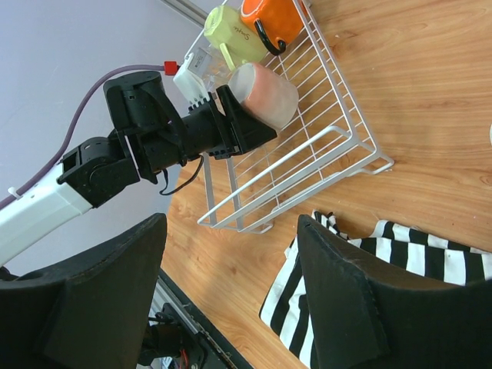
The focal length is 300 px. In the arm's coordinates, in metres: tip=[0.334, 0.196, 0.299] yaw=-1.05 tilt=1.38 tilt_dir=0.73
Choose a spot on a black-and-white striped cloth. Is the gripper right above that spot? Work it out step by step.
Black-and-white striped cloth: at (427, 255)
Spot straight below the gripper: (430, 272)
Gap right in the image ≈ 0.004 m
Gap up in the image ≈ 0.016 m
Image right, in the arm's axes = (cos(yaw), sin(yaw)) = (cos(-1.05), sin(-1.05)) = (0.498, -0.867)
Image up, in the arm's axes = (-sin(yaw), cos(yaw)) = (0.867, 0.498)
Move = gap right × image right + gap up × image up = 0.004 × (0.498, -0.867) + 0.016 × (0.867, 0.498) = (0.016, 0.004) m
New position = tip + move = (0.334, 0.196) + (0.016, 0.004) = (0.350, 0.200) m
Length of the move = √(0.016² + 0.004²) = 0.016 m
Lined up (within 0.02 m)? 0.016 < 0.02, so yes
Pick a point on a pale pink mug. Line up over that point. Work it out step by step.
Pale pink mug: at (265, 94)
Spot straight below the gripper: (430, 272)
Gap right in the image ≈ -0.126 m
Gap up in the image ≈ 0.255 m
Image right, in the arm's axes = (cos(yaw), sin(yaw)) = (cos(-1.05), sin(-1.05)) = (0.498, -0.867)
Image up, in the arm's axes = (-sin(yaw), cos(yaw)) = (0.867, 0.498)
Move = gap right × image right + gap up × image up = -0.126 × (0.498, -0.867) + 0.255 × (0.867, 0.498) = (0.158, 0.236) m
New position = tip + move = (0.334, 0.196) + (0.158, 0.236) = (0.492, 0.432) m
Length of the move = √(0.158² + 0.236²) = 0.284 m
Lined up already (within 0.02 m)? 0.284 ≥ 0.02, so no
